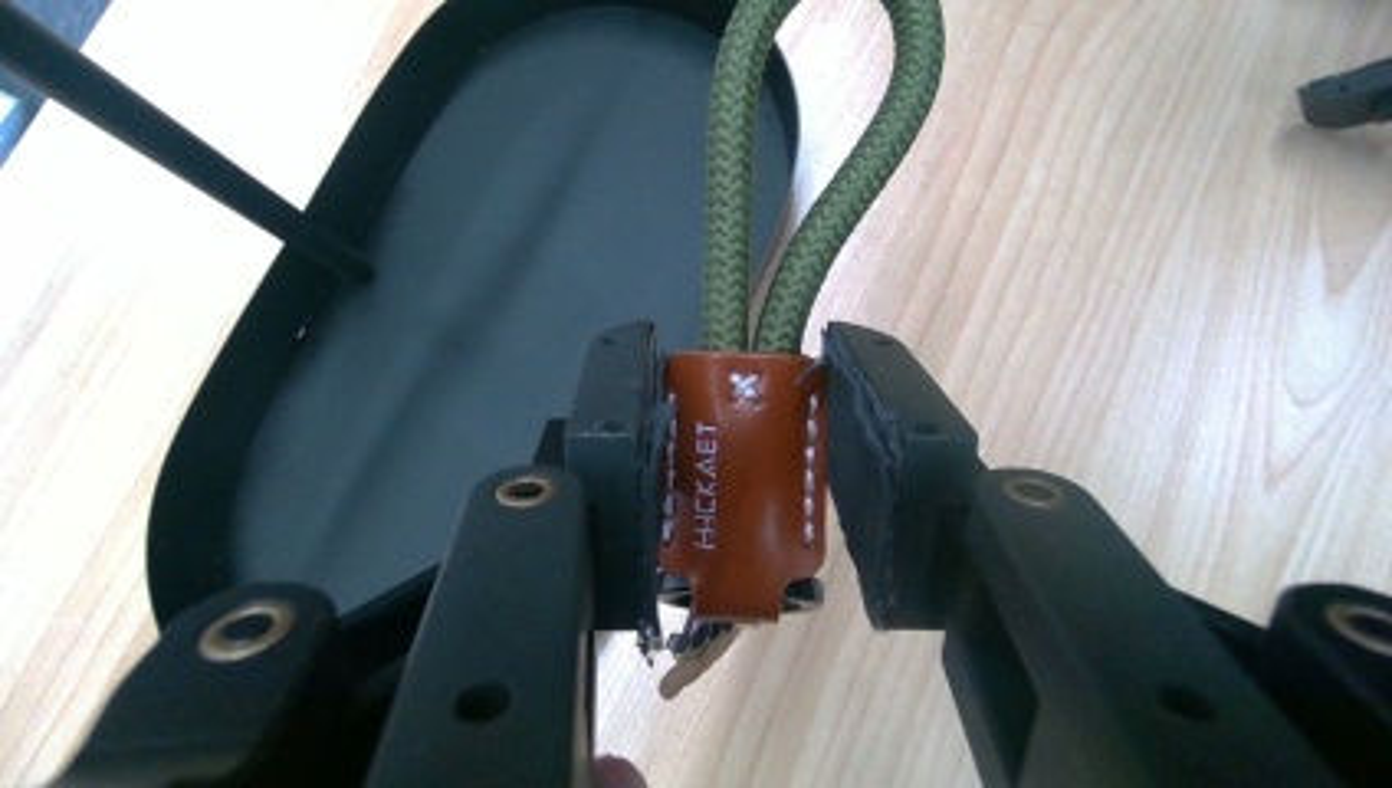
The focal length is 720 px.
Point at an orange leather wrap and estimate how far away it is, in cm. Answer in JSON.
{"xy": [746, 435], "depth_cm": 9.2}
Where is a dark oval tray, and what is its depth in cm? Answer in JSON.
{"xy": [513, 182], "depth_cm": 27.8}
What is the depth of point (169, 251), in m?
0.29
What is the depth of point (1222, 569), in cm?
23.1
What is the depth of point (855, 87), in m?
0.27
